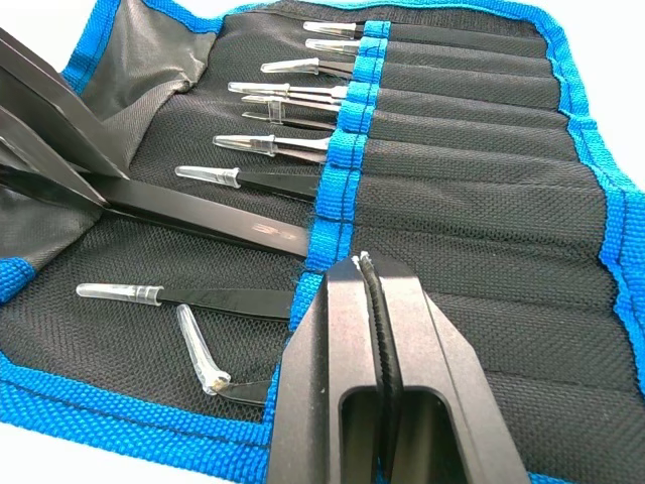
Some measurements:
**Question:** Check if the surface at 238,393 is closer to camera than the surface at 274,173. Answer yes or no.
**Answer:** yes

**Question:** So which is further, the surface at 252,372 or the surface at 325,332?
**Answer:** the surface at 252,372

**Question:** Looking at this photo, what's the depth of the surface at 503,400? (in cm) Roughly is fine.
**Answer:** about 9 centimetres

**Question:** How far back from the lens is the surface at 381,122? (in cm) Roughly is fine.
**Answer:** about 15 centimetres

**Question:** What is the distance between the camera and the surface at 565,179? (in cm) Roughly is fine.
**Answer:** about 13 centimetres

